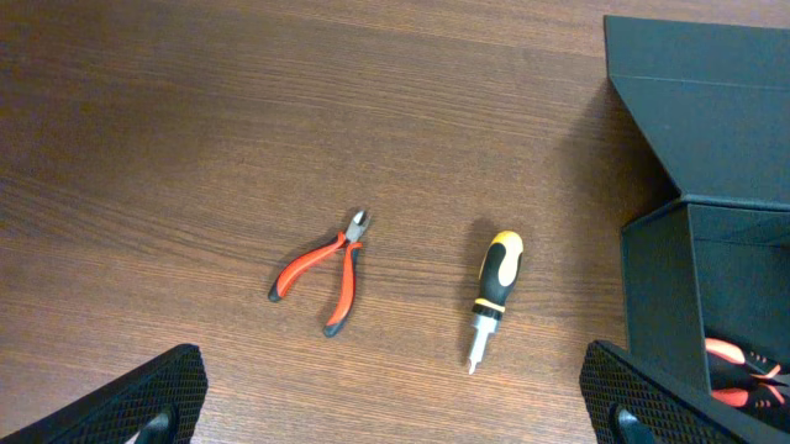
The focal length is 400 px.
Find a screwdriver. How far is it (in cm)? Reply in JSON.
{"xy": [500, 267], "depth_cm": 32.4}
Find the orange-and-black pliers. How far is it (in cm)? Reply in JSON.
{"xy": [347, 239], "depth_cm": 35.0}
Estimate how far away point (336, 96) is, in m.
0.402
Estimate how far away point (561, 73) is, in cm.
41.4
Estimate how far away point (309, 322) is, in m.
0.338
